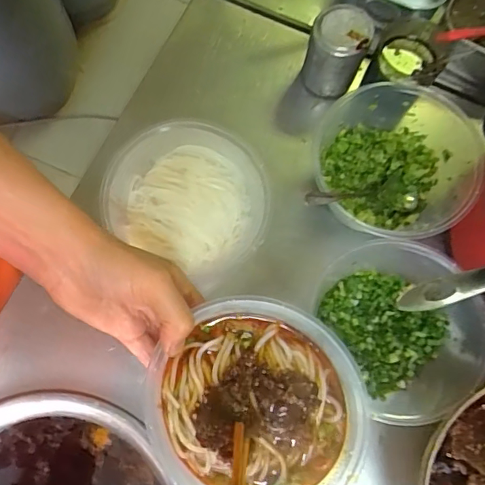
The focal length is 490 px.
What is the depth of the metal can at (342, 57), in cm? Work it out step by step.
Edge pixels: (351, 4), (320, 98)
Real size ≈ 9.8 cm
Size in pixels = √((351 − 320)² + (98 − 4)²) = 99 px
Distance from the camera = focal length × real size ÷ size in pixels = 490 × 9.8 ÷ 99 = 48.5 cm
